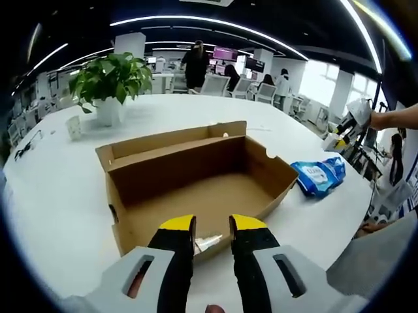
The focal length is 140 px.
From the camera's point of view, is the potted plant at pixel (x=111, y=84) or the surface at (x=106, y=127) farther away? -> That's the surface at (x=106, y=127).
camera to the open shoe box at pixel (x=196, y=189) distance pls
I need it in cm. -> The camera is 27.3 cm from the open shoe box at pixel (x=196, y=189).
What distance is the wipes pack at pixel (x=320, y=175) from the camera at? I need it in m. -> Its depth is about 0.314 m.
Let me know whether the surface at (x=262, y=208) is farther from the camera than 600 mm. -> no
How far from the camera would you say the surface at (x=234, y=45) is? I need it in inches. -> The surface at (x=234, y=45) sits about 199.6 in away.
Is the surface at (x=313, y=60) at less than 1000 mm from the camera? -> no
